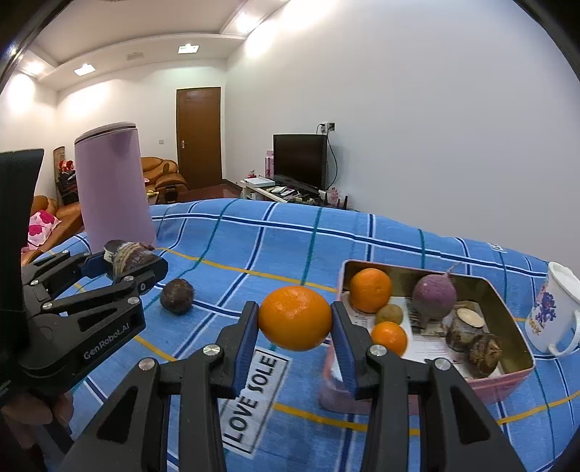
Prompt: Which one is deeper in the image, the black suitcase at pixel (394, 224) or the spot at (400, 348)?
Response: Not in this picture.

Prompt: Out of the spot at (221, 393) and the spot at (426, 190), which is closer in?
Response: The spot at (221, 393).

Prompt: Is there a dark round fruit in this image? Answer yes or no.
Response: Yes.

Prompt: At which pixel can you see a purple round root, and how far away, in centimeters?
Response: (435, 296), 18.9cm

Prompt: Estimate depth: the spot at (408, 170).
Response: Roughly 116.5cm.

